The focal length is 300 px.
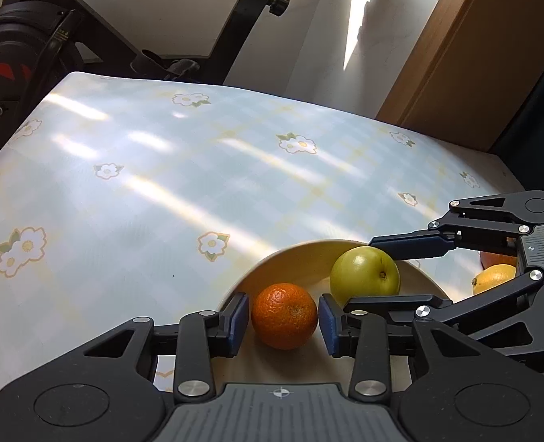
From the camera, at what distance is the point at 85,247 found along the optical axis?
0.575 feet

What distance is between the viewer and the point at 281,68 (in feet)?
3.172

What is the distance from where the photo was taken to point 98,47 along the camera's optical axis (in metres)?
0.522

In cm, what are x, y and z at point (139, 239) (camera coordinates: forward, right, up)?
(19.2, -9.2, -1.2)

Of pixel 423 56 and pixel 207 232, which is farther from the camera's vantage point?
pixel 423 56

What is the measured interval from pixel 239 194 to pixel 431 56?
1.332 feet

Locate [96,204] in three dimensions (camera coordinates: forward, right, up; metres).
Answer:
(0.200, -0.133, 0.013)

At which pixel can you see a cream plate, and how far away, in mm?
(288, 252), 186 mm

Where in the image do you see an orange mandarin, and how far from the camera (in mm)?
(284,315), 147 mm

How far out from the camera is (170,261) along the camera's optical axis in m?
0.189

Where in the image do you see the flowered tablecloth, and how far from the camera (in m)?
(167, 182), 0.234 m

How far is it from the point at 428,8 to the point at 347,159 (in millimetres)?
365

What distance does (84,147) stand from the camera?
232 mm

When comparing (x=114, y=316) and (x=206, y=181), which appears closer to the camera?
(x=114, y=316)

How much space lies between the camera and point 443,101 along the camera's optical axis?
1.477 feet

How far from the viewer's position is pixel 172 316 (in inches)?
6.53

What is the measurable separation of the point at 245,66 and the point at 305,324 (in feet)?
3.221

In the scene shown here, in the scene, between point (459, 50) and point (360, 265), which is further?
point (459, 50)

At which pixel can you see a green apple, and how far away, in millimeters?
[365,271], 165 millimeters

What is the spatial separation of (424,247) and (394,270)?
0.094 feet

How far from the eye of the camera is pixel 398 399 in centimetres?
5.3
